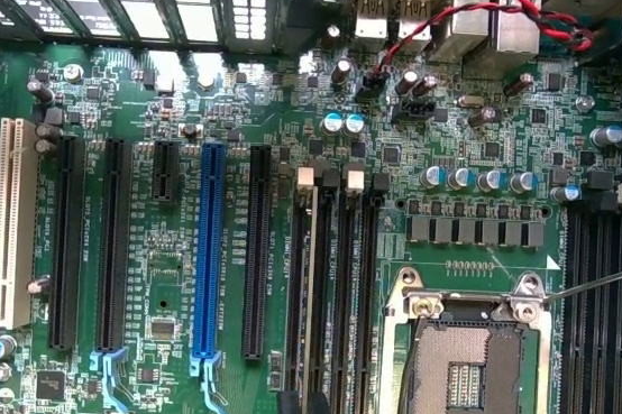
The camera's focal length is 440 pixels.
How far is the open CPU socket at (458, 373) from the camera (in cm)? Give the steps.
Real size ≈ 7.7 cm
Endpoints: (381, 371), (549, 377)
Size in pixels = √((549 − 381)² + (377 − 371)²) = 168 px
Distance from the camera = focal length × real size / size in pixels = 440 × 7.7 / 168 = 20.2 cm
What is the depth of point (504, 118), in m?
0.199
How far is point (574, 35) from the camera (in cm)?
19.1
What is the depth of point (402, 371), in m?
0.195
